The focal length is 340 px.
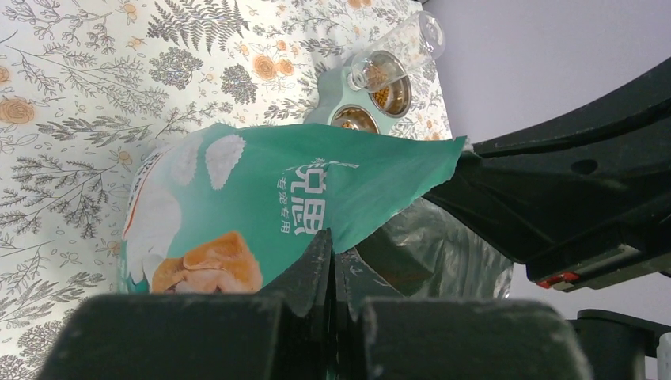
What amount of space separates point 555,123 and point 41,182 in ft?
1.52

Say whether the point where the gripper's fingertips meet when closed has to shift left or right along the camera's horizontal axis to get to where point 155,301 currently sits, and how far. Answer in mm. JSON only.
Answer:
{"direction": "left", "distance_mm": 16}

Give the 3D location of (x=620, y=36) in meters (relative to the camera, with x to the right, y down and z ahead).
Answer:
(0.527, -0.293, 0.626)

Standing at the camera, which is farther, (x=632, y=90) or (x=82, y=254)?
(x=82, y=254)

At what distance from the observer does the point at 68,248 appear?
0.37 metres

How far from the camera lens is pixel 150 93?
0.44 meters

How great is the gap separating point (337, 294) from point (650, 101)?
139 millimetres

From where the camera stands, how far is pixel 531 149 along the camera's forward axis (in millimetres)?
151

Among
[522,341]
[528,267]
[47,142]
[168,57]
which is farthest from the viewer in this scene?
[168,57]

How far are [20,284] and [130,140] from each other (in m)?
0.19

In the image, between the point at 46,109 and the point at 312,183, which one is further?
the point at 46,109

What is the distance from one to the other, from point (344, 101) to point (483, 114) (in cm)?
44.3

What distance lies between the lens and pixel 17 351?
335mm

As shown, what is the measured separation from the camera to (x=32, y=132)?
361 mm

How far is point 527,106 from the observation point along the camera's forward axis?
76.8 centimetres

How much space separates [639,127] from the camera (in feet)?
0.42

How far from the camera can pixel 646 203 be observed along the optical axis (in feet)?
0.42

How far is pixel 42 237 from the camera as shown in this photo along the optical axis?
35.6 cm

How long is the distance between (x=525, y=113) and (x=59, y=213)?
0.86 meters

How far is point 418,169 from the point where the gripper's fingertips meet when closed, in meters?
0.05

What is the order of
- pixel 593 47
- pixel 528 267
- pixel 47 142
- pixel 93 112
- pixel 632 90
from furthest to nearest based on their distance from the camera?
1. pixel 593 47
2. pixel 93 112
3. pixel 47 142
4. pixel 528 267
5. pixel 632 90

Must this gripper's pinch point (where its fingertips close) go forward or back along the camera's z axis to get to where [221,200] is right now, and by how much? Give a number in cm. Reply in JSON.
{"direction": "forward", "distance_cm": 3.8}

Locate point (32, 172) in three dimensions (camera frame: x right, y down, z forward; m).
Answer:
(-0.323, -0.023, 0.357)

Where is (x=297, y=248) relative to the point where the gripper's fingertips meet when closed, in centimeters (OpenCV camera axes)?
(-1.6, 0.6, 0.5)

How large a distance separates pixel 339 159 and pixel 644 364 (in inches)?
17.16

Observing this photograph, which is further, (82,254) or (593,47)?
(593,47)

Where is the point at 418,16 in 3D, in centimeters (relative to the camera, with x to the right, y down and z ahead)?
(11.3, -24.8, 47.2)
